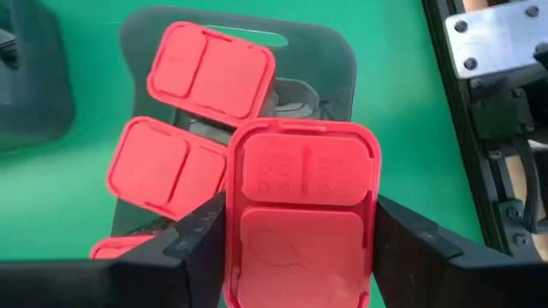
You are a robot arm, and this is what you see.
> I'm wondering whether the red-box tray at column 211, row 72 is less wide than 22 millimetres. Reply YES or NO.
NO
> Estimate how far from the lens the stray red box at column 168, row 166 is. Use millimetres. Use a full sentence.
In camera coordinates, the stray red box at column 168, row 166 has a depth of 153 millimetres.
> Say how far the red-box tray at column 211, row 72 is from the stray red box at column 168, row 166. Use millimetres. Use a full sentence.
The Euclidean distance from the red-box tray at column 211, row 72 to the stray red box at column 168, row 166 measures 58 millimetres.
> How long do you think the red-box tray at column 211, row 72 is (millimetres)? Use a full sentence.
The maximum extent of the red-box tray at column 211, row 72 is roughly 67 millimetres.
